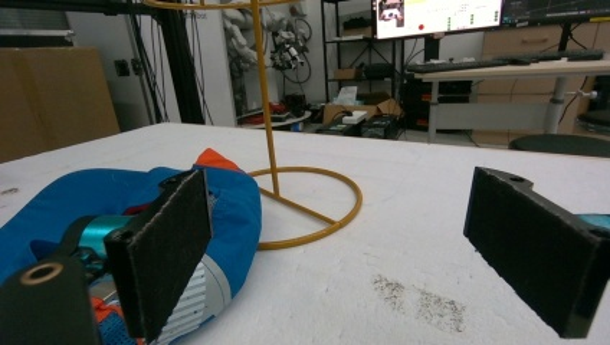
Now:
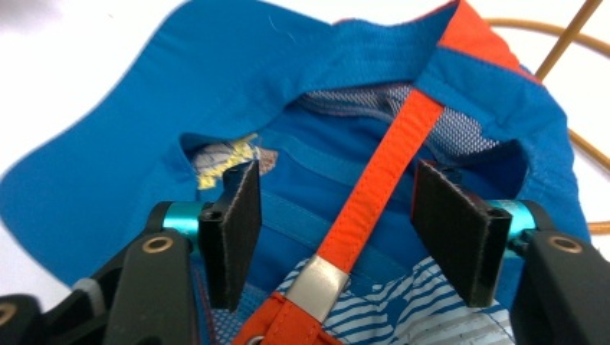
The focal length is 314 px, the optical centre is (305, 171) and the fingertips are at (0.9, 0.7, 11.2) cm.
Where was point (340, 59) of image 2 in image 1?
[152, 185]
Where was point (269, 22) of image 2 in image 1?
[112, 178]
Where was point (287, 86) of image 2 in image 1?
[119, 207]
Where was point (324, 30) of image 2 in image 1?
[143, 175]
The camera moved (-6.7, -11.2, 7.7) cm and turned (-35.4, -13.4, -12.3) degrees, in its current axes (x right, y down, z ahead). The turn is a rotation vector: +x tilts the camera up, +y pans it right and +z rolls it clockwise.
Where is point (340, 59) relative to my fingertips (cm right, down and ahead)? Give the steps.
Same point in image 1: (152, 185)
Lens distortion: small
Corrected for the turn = (152, 185) rotated by (35.4, 13.4, 12.3) degrees = (238, -55)
Shift in y = -55 - 59 = -114 px
Pixels from centre = -55 - 171 = -226 px
Depth = (focal length * move down - pixels from centre * move ahead) / shift = (314 * (-11.2) - (-226) * 7.7) / (-114) = (-3516.8 - (-1740.2)) / (-114) = -1776.6 / (-114) = 15.6 cm
Right of the camera = (x - centre x) * depth / focal length = (340 - 305) * 15.6 / 314 = 1.7 cm
Down from the camera = (y - centre y) * depth / focal length = (59 - 171) * 15.6 / 314 = -5.6 cm
From the fingertips = (right, down, depth) - fingertips = (1.7, -5.6, 15.6) - (0.9, 0.7, 11.2) = (0.8, -6.3, 4.4) cm
Would closing now pinch that exact spot? no
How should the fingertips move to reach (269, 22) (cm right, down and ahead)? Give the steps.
Same point in image 1: (112, 178)
Lens distortion: small
Corrected for the turn = (112, 178) rotated by (35.4, 13.4, 12.3) degrees = (197, -71)
Shift in y = -71 - 22 = -93 px
Pixels from centre = -71 - 171 = -242 px
Depth = (focal length * move down - pixels from centre * move ahead) / shift = (314 * (-11.2) - (-242) * 7.7) / (-93) = (-3516.8 - (-1863.4)) / (-93) = -1653.4 / (-93) = 17.8 cm
Right of the camera ≈ -2.0 cm
Down from the camera ≈ -8.6 cm
From the fingertips = (right, down, depth) - fingertips = (-2.0, -8.6, 17.8) - (0.9, 0.7, 11.2) = (-2.9, -9.3, 6.6) cm
Would closing now pinch that exact spot? no
